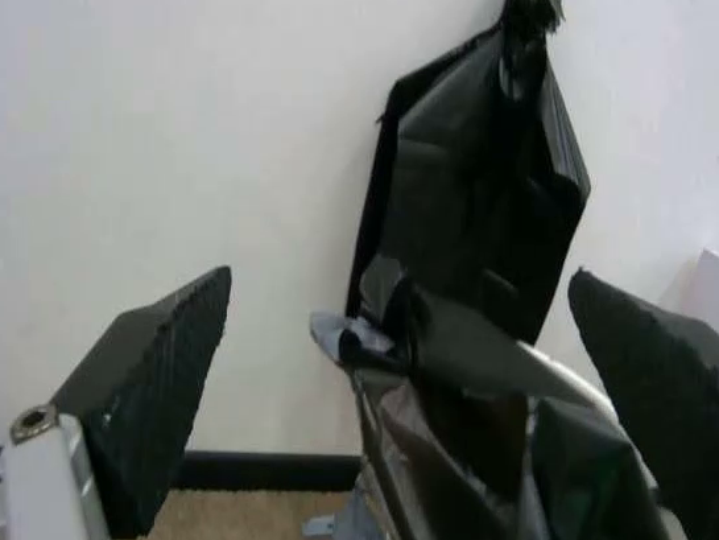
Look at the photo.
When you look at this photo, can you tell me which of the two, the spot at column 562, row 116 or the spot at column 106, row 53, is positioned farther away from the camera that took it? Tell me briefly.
Looks like the spot at column 562, row 116.

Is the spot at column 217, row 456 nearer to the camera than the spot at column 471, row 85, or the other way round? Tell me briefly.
The spot at column 471, row 85 is closer.

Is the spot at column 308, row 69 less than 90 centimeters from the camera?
Yes.

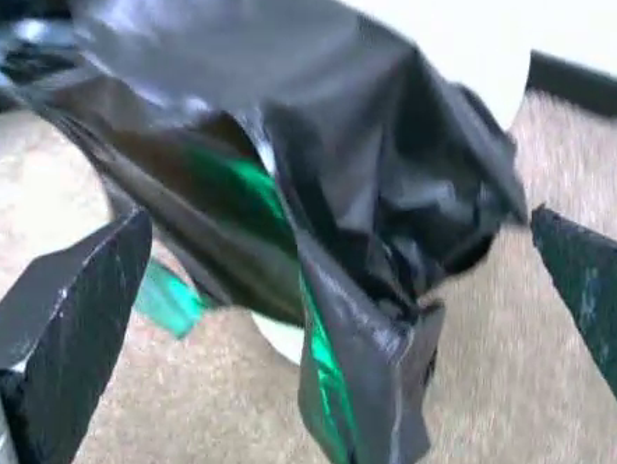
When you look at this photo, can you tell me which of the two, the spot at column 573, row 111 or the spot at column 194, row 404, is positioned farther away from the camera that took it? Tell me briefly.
Looks like the spot at column 573, row 111.

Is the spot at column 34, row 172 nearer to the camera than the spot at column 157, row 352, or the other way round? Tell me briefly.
The spot at column 157, row 352 is closer.

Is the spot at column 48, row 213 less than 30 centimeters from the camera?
No.

